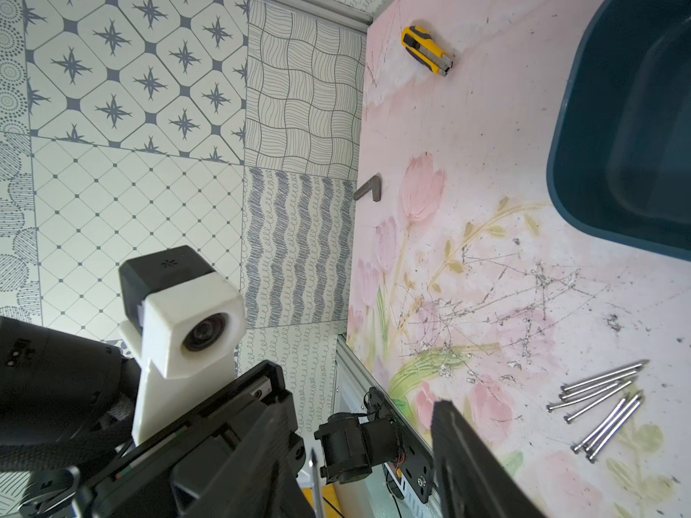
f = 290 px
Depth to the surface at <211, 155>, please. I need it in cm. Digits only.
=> 61.4
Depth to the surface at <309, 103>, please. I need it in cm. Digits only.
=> 66.8
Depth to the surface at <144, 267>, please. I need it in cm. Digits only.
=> 12.3
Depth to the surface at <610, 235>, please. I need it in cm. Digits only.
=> 18.5
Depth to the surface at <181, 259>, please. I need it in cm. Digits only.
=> 13.2
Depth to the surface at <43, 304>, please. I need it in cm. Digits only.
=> 55.7
